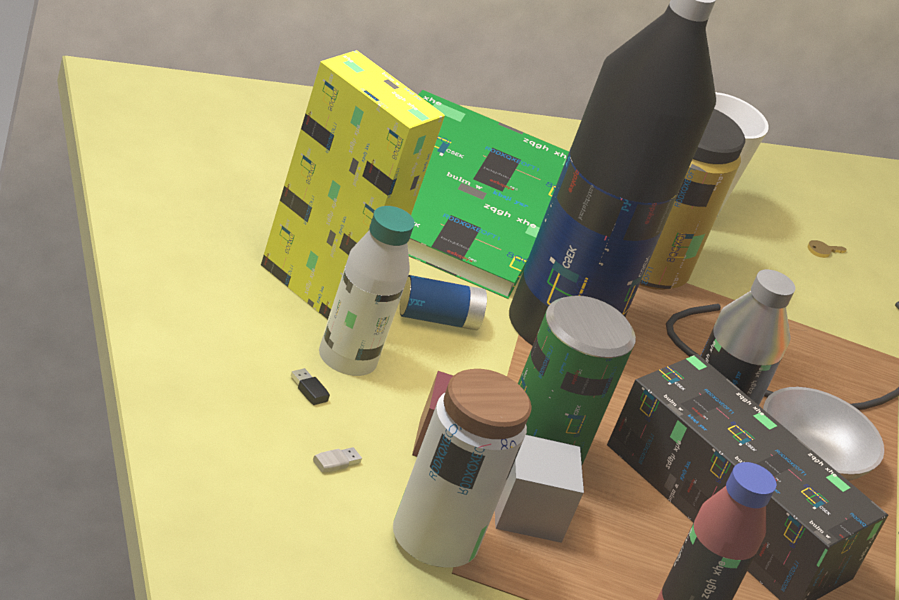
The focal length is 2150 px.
Need to know how much deeper the key at (824, 249) is than the USB stick at (310, 386).
0.37 m

Need to know how much deeper point (443, 109) is than the box at (724, 428).
0.34 m

Need to know how much deeper point (230, 95) is than point (861, 532).
0.34 m

Depth of the can at (575, 369) from the viewer?
1.49 m

Report the depth value at point (240, 484).
1.45 m

What is the Euclidean distance between the can at (575, 369) and the key at (824, 249)?
0.50 m

